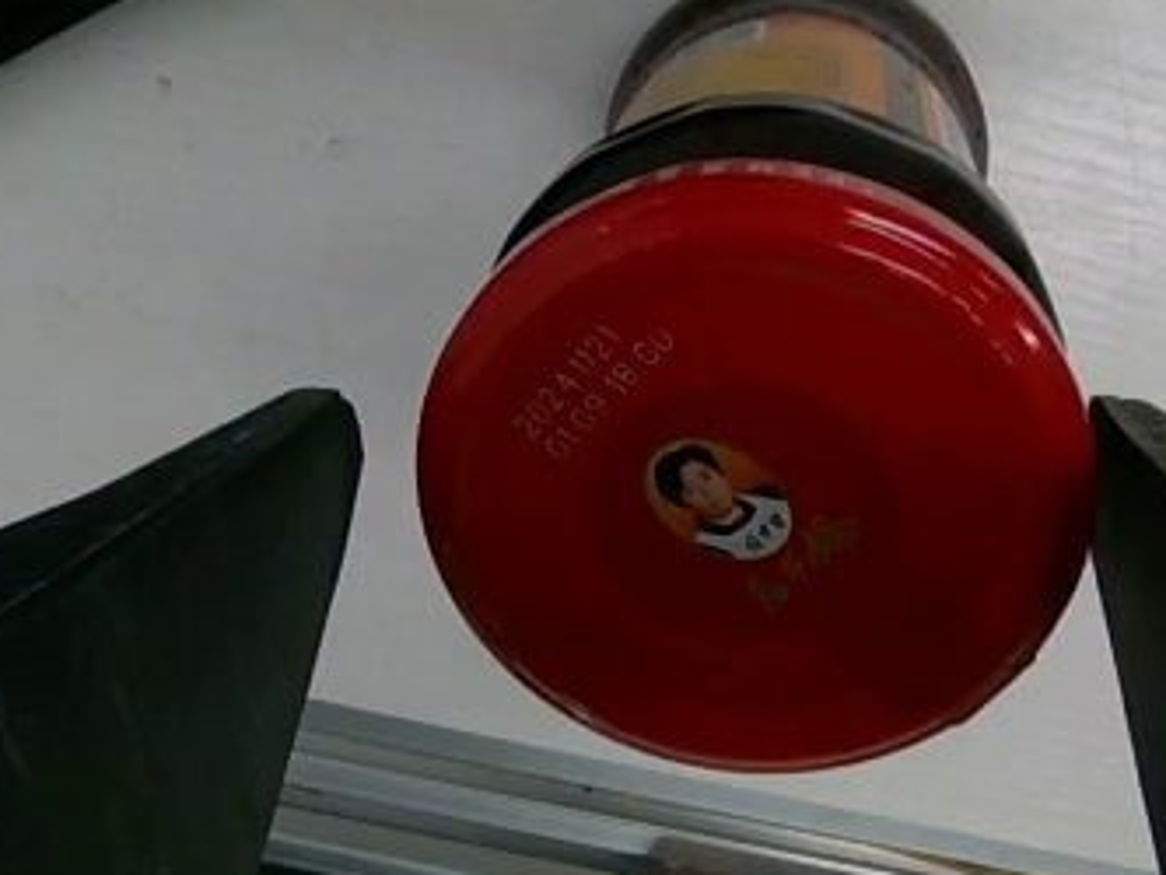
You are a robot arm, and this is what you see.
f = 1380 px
Tell me the distance between the camera and the red cap. Round it. Use a full sentence.
Answer: The camera sees the red cap at a depth of 13 centimetres.
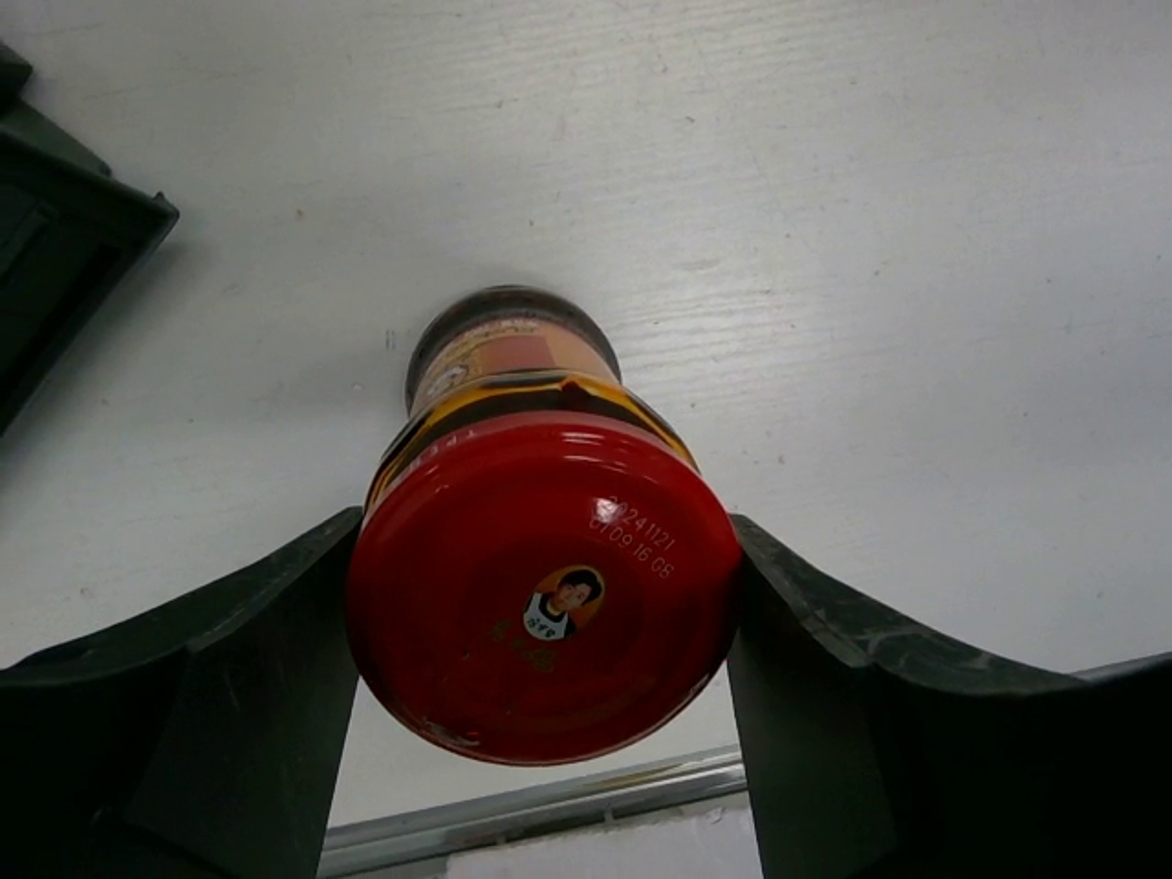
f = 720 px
Tell me the distance between the camera and the red cap. Round it. Use a full sentence.
Answer: The camera sees the red cap at a depth of 12 centimetres.
